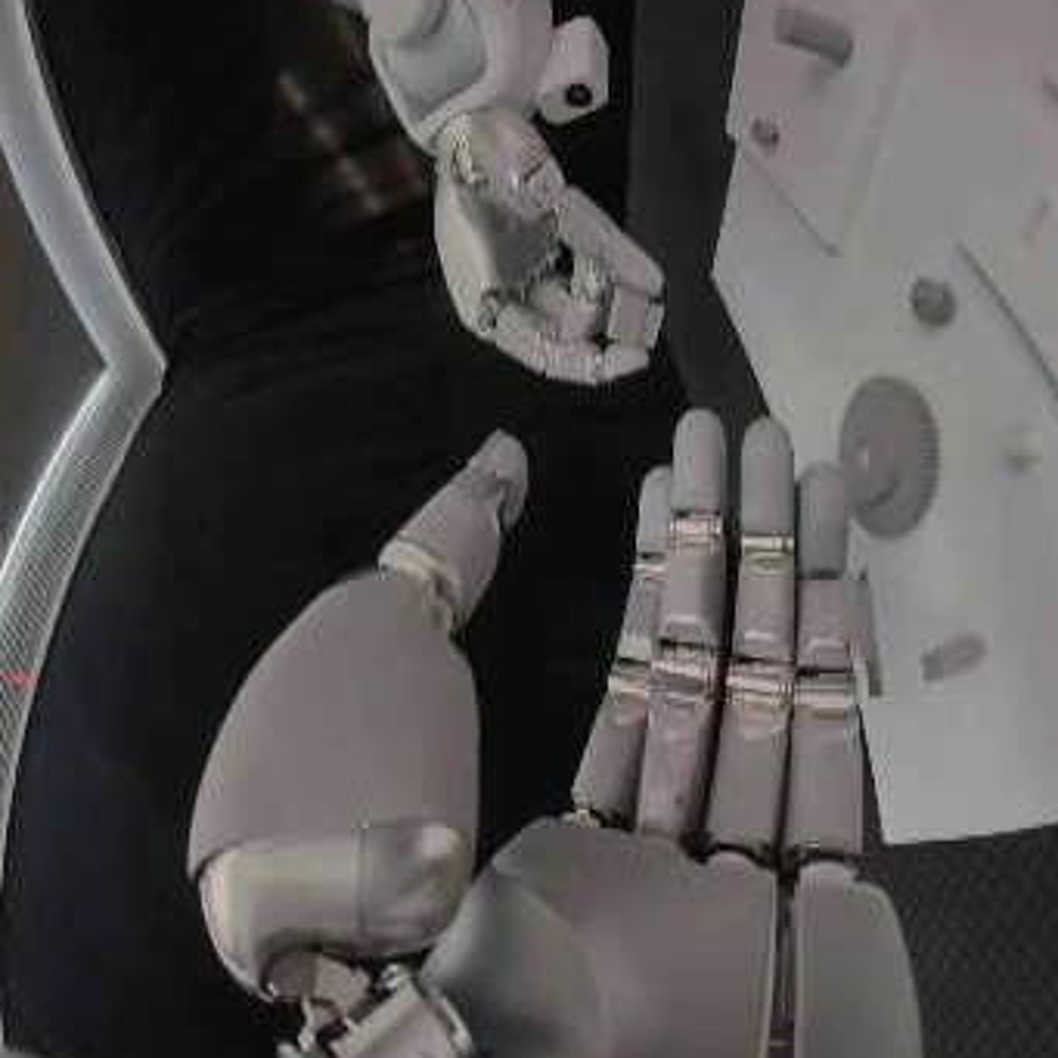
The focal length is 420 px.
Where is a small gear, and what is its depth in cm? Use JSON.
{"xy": [888, 432], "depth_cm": 14.6}
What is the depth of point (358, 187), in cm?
100.1
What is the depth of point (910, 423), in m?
0.136
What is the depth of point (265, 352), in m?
1.208
